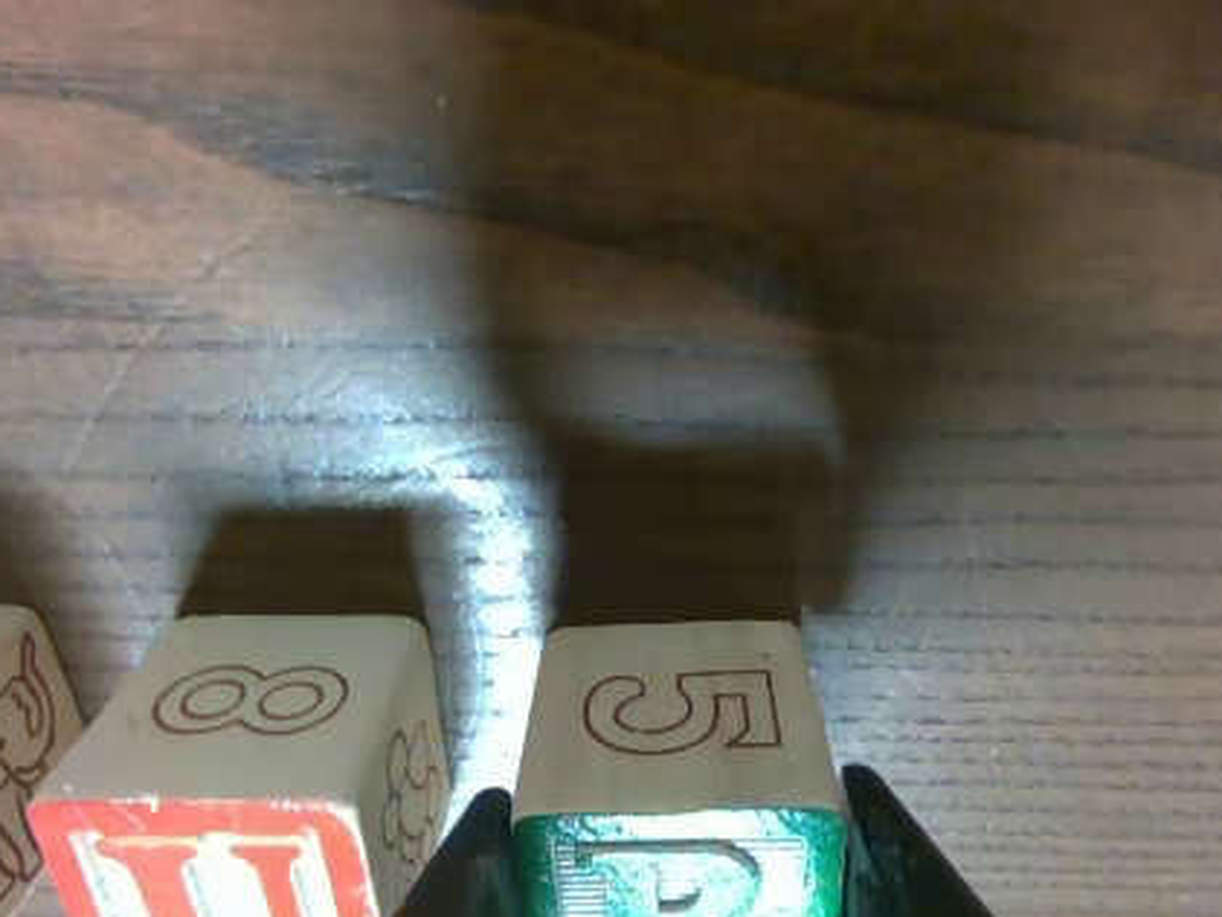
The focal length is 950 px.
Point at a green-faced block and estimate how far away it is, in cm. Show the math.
Position in the image: (677, 808)
Opposite edges: (515, 825), (843, 825)
Span in the image = 843 - 515 = 328 px
Real span ≈ 2.9 cm
Distance from the camera = focal length * real span / span in the image = 950 * 2.9 / 328 = 8.4 cm
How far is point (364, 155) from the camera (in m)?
0.086
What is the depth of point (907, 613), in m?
0.109
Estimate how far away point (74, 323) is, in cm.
9.4
